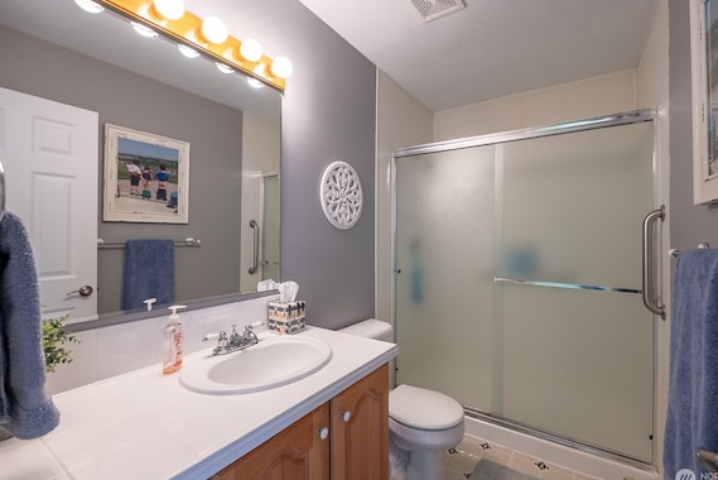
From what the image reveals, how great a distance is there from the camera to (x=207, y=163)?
4.06ft

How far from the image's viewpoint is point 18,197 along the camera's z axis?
0.84 meters

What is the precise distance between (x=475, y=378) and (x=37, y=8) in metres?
2.53

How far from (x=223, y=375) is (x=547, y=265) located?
5.68 feet

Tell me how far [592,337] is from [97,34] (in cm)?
247

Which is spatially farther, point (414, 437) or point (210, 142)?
point (414, 437)

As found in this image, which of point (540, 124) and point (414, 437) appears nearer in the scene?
point (414, 437)

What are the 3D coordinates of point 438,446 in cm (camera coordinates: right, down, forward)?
(36, 93, 145)

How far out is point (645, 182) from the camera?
1.54 meters

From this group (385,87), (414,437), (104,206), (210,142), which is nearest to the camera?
(104,206)

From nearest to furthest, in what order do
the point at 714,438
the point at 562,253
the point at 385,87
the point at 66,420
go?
the point at 714,438 < the point at 66,420 < the point at 562,253 < the point at 385,87

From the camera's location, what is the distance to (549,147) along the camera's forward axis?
5.83 feet

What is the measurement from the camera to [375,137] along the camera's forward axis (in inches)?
82.3

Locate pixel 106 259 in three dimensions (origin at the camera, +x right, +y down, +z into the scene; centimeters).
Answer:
(-77, 6, 101)

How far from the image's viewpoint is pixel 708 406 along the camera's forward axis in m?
0.55

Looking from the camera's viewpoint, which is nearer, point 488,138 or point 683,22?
point 683,22

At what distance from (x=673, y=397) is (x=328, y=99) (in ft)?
5.83

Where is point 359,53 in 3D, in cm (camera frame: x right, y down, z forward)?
(0, -114, 193)

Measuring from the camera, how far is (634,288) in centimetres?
158

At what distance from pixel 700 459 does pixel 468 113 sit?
2623mm

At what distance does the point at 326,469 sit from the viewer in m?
0.97

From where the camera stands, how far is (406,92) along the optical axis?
243 centimetres

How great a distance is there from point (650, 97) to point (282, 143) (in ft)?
6.31
